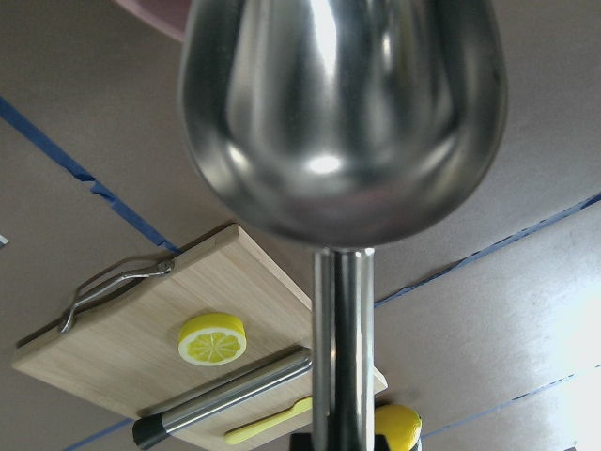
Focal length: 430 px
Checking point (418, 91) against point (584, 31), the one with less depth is point (418, 91).
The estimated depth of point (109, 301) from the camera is 362 mm.
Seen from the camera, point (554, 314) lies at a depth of 531 mm.
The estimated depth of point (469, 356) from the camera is 562 mm.
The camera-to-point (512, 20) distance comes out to 272 mm.
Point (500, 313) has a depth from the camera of 505 mm.
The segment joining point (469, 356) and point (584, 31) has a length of 408 mm.
